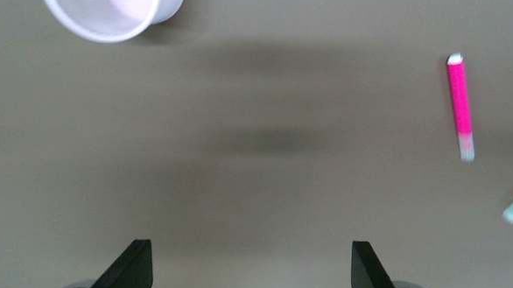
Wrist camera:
The distance separating the pink marker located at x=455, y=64 from the fingertips is 31.4 centimetres.
